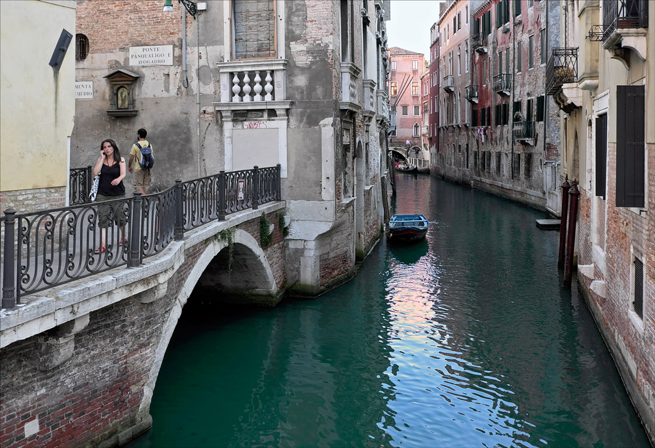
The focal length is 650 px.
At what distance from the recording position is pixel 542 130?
27.9 m

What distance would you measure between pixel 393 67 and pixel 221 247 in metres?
64.1

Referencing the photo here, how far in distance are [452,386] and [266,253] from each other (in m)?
4.53

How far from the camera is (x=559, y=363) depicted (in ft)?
31.7

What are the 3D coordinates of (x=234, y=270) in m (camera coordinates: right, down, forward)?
(-1.75, 0.88, 12.18)

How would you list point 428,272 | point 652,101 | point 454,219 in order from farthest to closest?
1. point 454,219
2. point 428,272
3. point 652,101

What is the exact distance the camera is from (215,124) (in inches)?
500

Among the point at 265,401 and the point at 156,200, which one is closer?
the point at 156,200

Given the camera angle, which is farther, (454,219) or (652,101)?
(454,219)

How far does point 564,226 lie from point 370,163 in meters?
5.72

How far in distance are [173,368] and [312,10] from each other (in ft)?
22.6

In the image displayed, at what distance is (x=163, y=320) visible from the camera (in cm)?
743

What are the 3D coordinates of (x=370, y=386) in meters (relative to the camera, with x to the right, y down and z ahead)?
(0.60, 2.27, 9.02)

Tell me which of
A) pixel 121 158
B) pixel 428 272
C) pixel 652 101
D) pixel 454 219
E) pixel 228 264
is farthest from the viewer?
pixel 454 219

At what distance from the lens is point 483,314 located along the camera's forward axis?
12305 millimetres

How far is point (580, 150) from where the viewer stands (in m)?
13.5

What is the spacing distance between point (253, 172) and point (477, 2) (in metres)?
34.1

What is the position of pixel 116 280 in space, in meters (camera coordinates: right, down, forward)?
(-1.97, 0.52, 6.04)

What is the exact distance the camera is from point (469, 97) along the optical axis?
131 ft

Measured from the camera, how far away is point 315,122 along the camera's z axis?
12.3 m

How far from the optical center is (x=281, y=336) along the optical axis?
1111 cm

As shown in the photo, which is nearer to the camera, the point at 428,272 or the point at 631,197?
the point at 631,197

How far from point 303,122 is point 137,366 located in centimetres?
665
